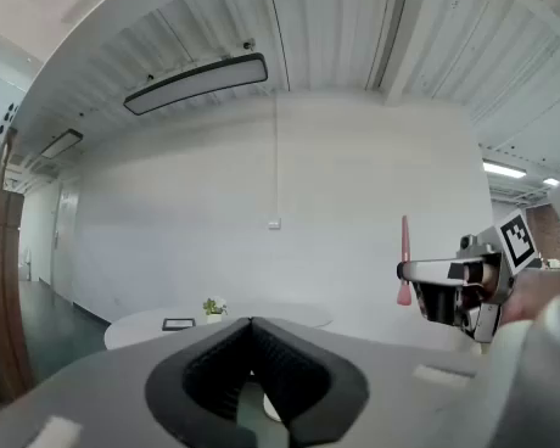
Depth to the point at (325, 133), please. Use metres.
1.488 metres
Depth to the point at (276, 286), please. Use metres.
1.353 metres
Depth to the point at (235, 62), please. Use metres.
0.918 metres
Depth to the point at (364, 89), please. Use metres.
1.511 metres
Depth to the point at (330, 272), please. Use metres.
1.330 metres
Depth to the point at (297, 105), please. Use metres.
1.562 metres
